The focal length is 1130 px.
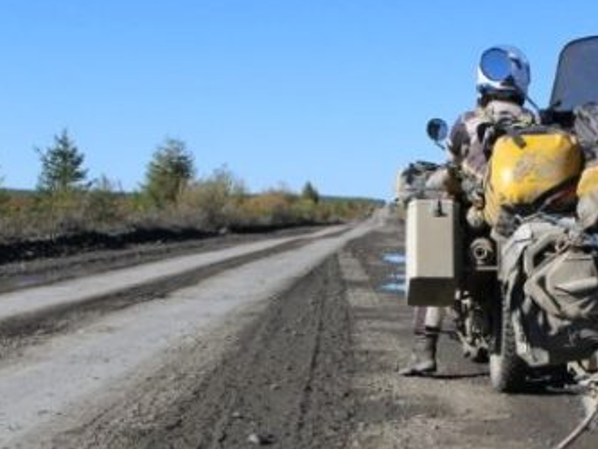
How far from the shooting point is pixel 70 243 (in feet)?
112

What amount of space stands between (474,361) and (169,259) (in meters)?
18.4

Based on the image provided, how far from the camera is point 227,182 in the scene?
7254 centimetres

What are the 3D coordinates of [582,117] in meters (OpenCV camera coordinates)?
(1.49, -0.56, 5.83)

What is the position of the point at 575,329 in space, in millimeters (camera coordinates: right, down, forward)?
(1174, 445, 4694)

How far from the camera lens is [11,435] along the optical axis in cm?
680

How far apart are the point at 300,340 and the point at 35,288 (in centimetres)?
778

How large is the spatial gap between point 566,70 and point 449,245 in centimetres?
139

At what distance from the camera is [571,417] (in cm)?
715

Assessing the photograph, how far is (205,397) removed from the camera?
804cm

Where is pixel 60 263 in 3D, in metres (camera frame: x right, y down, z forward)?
(-5.26, 0.87, 25.57)

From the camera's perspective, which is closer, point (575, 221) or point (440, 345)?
point (575, 221)

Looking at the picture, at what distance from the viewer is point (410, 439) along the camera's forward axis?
21.8 feet

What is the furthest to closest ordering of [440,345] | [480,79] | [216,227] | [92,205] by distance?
[216,227] > [92,205] > [440,345] > [480,79]

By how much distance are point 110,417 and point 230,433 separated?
0.99 meters

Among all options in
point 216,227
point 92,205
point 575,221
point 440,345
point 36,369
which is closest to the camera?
point 575,221

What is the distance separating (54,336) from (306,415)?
502 cm

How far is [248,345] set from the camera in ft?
36.0

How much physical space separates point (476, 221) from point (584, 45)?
4.35 feet

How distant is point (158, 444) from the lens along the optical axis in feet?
21.4

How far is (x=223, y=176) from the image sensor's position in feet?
239

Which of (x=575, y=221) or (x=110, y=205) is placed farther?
(x=110, y=205)
